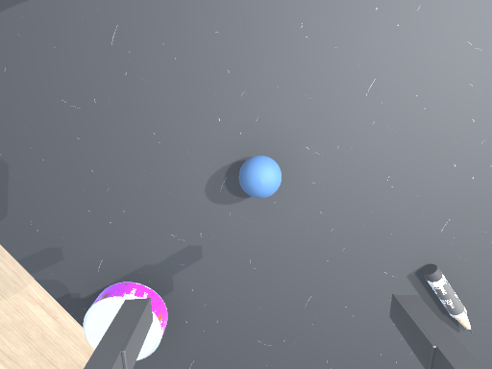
fingertip distance (the marker at 446,294) (cm):
29.4
the ball at 259,177 vertical misalignment, end effector frame (cm; positive means down):
-2.0
the can at 110,307 side relative to gripper (left/right):
left
lateral correction for the spot at pixel 271,24:
right
gripper tip distance to the spot at pixel 260,103 (cm):
20.8
